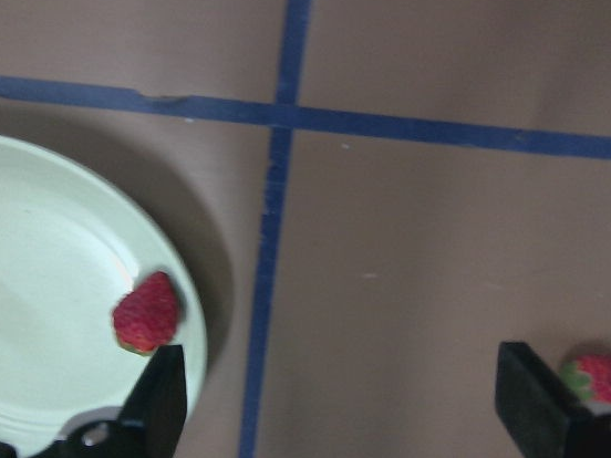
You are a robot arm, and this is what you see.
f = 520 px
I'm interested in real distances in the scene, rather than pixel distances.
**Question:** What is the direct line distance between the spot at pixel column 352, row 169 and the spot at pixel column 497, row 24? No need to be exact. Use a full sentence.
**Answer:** The Euclidean distance from the spot at pixel column 352, row 169 to the spot at pixel column 497, row 24 measures 0.08 metres.

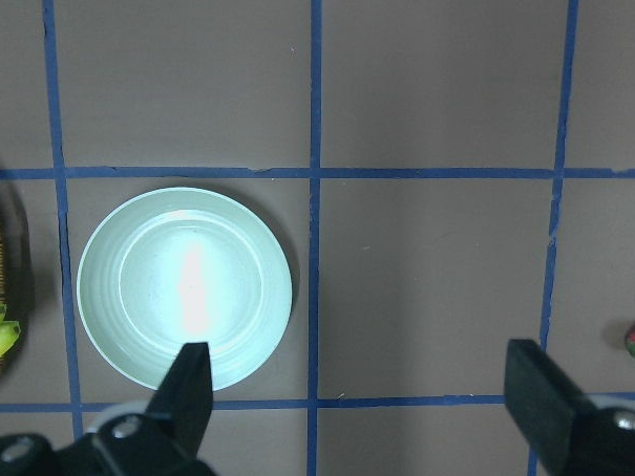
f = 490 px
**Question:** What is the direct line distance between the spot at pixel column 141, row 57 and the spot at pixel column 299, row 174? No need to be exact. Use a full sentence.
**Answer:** The Euclidean distance from the spot at pixel column 141, row 57 to the spot at pixel column 299, row 174 measures 0.18 metres.

